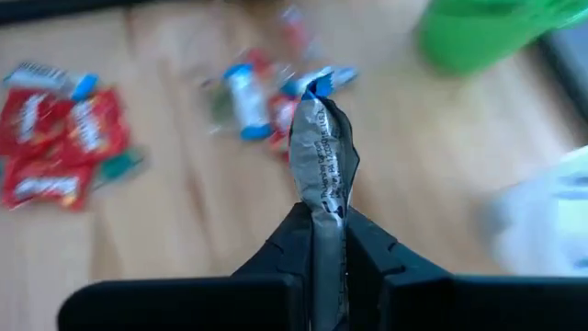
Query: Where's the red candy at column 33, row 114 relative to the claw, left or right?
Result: Left
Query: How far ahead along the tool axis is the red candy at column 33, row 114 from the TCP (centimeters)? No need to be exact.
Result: 21 cm
